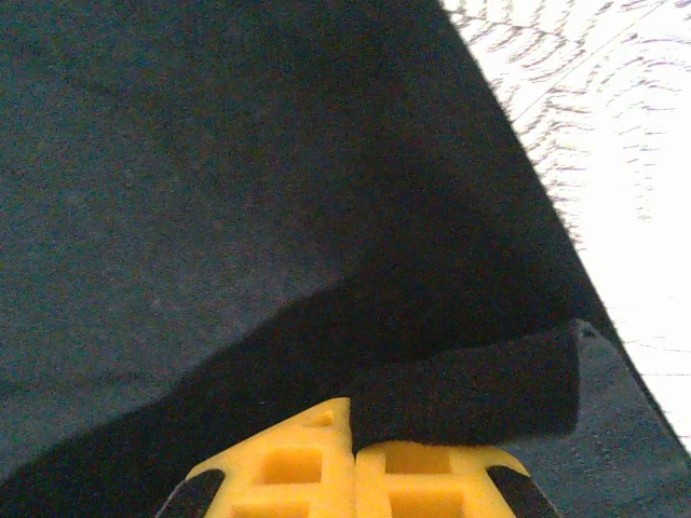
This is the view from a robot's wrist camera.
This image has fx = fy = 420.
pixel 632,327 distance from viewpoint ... 4.8 inches.
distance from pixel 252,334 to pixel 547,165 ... 4.0 inches.
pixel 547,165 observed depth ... 4.5 inches.
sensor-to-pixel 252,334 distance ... 5.4 inches.
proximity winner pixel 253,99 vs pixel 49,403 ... Pixel 253,99.
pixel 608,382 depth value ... 4.4 inches.
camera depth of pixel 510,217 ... 4.7 inches.
